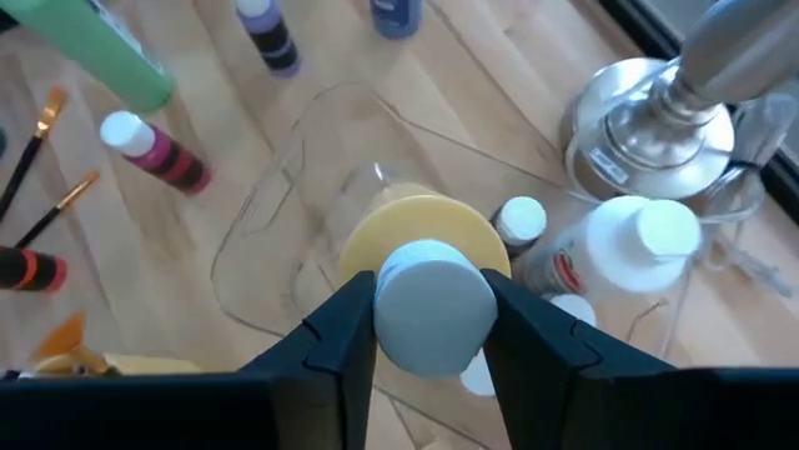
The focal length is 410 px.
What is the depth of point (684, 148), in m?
0.31
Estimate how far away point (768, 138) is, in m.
0.31
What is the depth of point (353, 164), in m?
0.37
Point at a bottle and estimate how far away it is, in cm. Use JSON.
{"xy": [131, 136], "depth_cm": 28.5}
